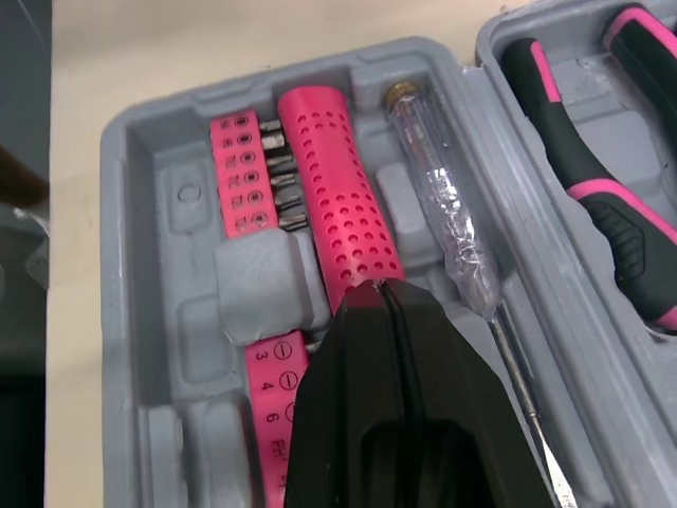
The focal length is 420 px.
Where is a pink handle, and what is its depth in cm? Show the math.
Position in the image: (353, 242)
Opposite edges: (307, 202), (369, 185)
Span in the image = √((369 − 307)² + (202 − 185)²) = 64 px
True span ≈ 1.8 cm
Distance from the camera = focal length × true span ÷ span in the image = 420 × 1.8 ÷ 64 = 11.8 cm
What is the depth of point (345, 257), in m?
0.108
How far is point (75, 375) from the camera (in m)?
0.119
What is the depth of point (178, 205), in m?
0.128
